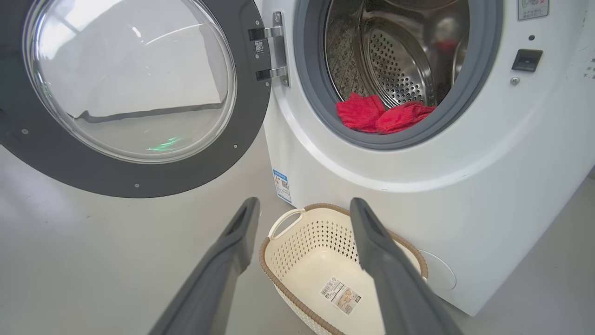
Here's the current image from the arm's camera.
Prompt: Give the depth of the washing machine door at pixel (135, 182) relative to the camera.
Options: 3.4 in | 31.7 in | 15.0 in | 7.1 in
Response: 15.0 in

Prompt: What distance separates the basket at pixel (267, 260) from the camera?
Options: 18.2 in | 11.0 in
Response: 18.2 in

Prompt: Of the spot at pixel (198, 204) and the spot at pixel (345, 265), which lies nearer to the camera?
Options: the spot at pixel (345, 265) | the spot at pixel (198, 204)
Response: the spot at pixel (345, 265)

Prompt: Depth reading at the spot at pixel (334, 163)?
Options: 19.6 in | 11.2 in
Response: 19.6 in

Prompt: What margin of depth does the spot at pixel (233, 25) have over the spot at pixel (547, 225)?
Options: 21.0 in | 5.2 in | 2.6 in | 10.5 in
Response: 5.2 in

